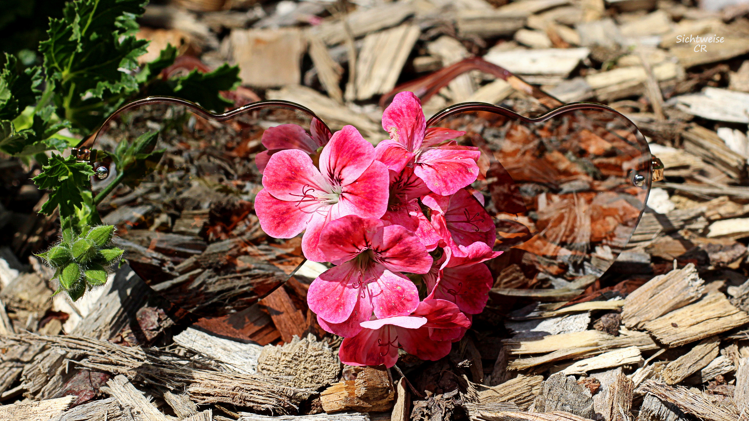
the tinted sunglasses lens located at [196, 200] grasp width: 63 millimetres
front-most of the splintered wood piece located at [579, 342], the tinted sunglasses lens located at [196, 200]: the splintered wood piece
